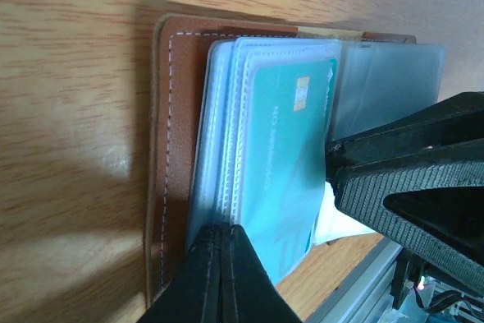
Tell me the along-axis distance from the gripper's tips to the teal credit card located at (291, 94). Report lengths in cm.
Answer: Roughly 2.4cm
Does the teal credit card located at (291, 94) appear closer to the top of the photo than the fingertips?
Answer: Yes
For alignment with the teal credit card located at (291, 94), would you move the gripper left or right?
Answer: Right
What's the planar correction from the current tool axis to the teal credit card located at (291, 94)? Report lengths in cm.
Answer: Right: 2.2cm / up: 3.8cm
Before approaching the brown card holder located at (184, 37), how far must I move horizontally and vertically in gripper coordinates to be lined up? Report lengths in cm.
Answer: Left: 0.9cm / up: 5.9cm
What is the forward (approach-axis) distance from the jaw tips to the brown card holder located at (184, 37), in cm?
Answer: Roughly 0.5cm
